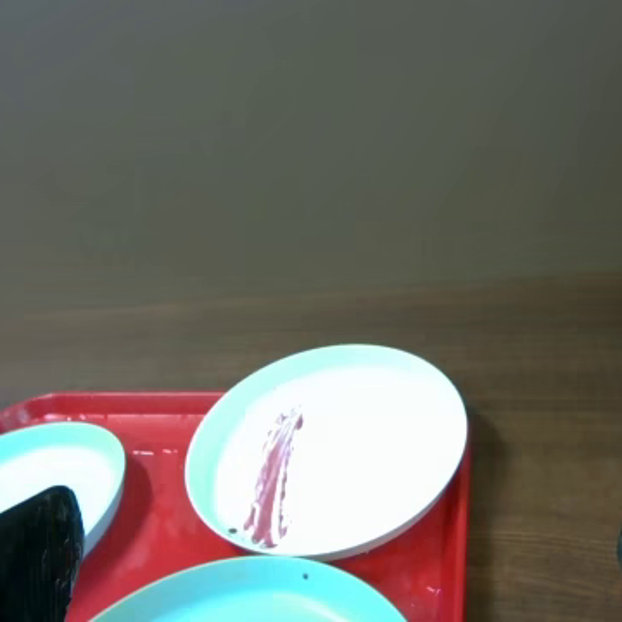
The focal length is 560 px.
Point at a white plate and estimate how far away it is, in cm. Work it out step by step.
Position in the image: (327, 450)
Edge pixels: (189, 452), (462, 452)
Apparent span = 462 - 189 = 273 px
Physical span ~ 18.0 cm
Depth = focal length * physical span / apparent span = 560 * 18.0 / 273 = 36.9 cm
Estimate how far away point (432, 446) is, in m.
0.355
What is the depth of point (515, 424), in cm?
39.0
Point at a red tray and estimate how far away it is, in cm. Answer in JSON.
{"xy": [158, 541], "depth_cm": 34.2}
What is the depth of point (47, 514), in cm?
8.5
